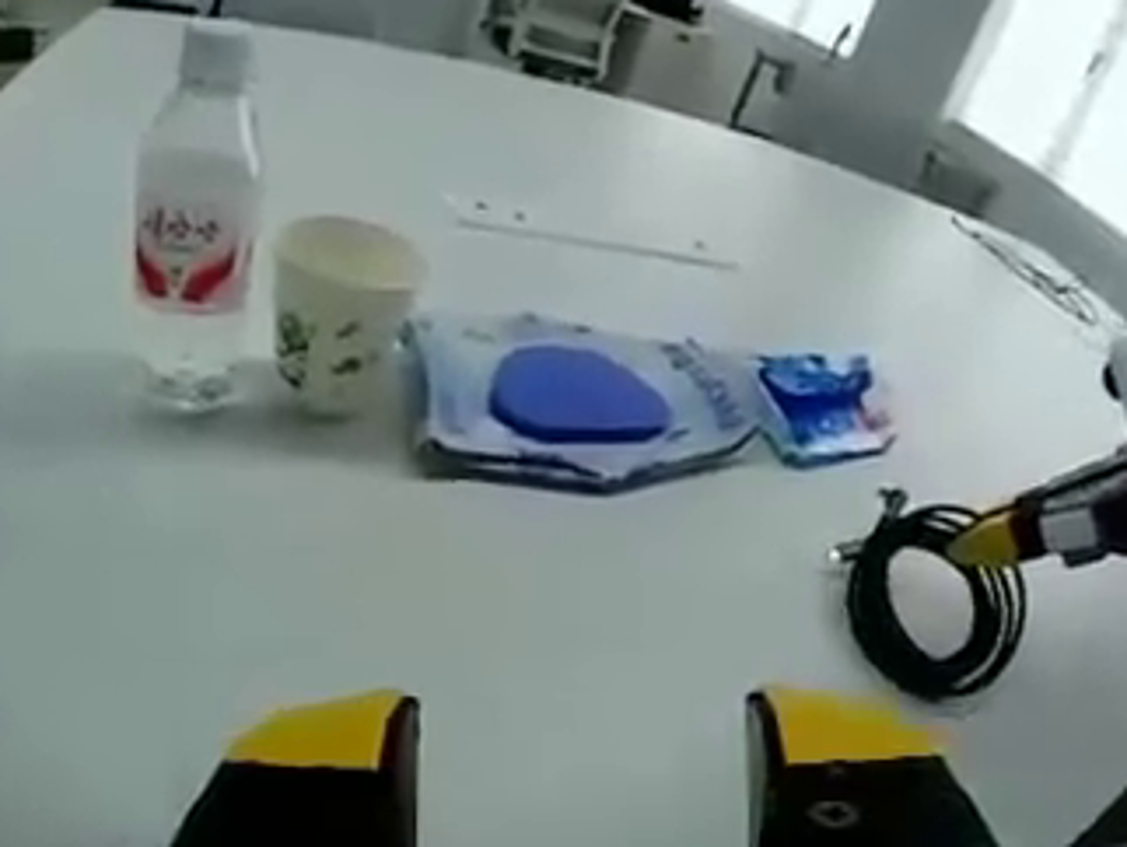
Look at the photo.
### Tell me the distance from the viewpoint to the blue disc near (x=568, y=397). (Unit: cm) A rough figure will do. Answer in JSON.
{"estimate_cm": 41}

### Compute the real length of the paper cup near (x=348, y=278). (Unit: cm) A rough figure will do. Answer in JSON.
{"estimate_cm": 10}

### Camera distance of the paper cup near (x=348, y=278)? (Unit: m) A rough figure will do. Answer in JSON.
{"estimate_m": 0.30}

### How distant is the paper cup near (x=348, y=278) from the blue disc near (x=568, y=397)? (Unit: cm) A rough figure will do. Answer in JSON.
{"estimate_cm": 15}

